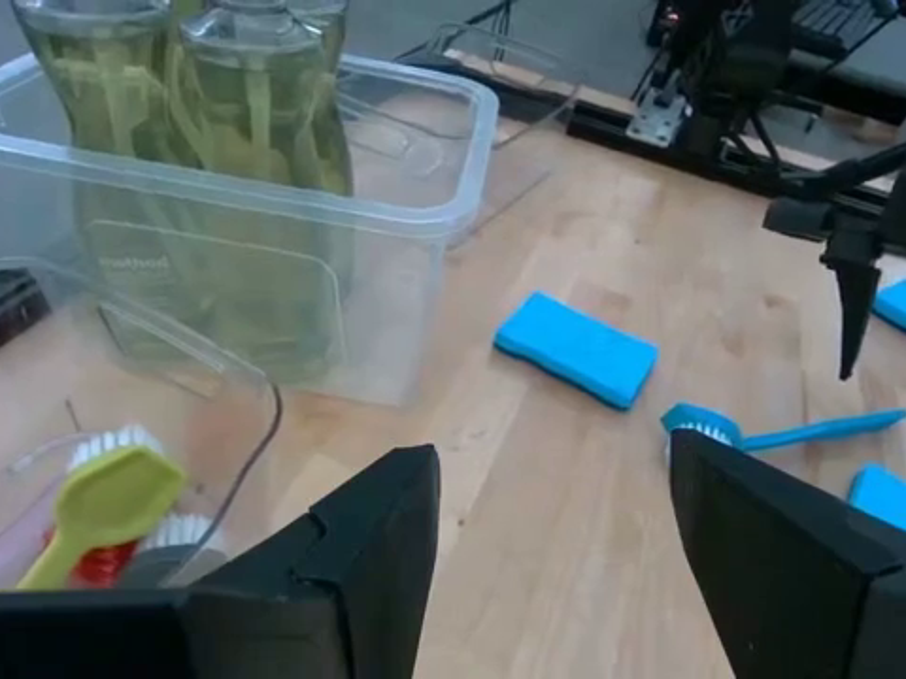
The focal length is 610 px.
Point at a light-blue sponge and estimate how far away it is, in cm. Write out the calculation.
Pixel: (552, 336)
Edge pixels: (512, 315), (644, 380)
Apparent span = √((644 - 512)² + (380 - 315)²) = 147 px
True span ≈ 10.3 cm
Distance from the camera = focal length · true span / apparent span = 610 · 10.3 / 147 = 42.7 cm
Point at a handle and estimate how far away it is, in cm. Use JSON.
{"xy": [840, 427], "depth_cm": 41.3}
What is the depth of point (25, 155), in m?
0.258
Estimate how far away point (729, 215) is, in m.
0.643
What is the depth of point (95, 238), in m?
0.306
